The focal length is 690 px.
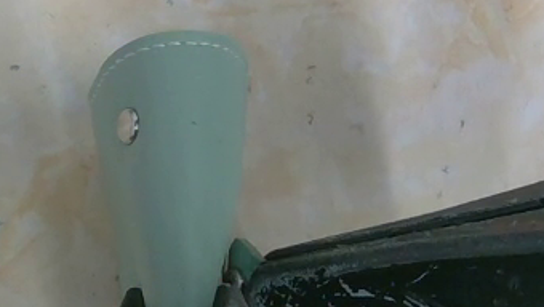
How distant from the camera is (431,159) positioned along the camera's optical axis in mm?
239

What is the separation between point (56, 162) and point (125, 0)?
0.05 metres

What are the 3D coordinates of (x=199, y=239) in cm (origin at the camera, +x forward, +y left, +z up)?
(12.1, 1.3, -1.5)

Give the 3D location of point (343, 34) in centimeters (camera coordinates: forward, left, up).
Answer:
(22.5, -2.1, 3.7)

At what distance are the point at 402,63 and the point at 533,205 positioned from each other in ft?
0.34

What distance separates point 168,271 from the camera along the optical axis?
0.12 meters

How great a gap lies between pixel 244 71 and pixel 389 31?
111mm

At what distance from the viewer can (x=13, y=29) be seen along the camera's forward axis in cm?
17.4

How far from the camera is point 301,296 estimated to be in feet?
0.49

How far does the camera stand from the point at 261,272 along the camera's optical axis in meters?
0.15

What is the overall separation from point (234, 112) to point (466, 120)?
0.14 meters

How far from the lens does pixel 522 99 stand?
0.861ft

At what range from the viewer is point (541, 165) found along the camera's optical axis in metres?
0.26

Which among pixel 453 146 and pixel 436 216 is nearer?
pixel 436 216

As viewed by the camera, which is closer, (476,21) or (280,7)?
(280,7)

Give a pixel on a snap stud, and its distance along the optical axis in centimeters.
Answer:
(128, 127), 12.5 centimeters

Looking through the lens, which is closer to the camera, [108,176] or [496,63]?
[108,176]

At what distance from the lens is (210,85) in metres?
0.13
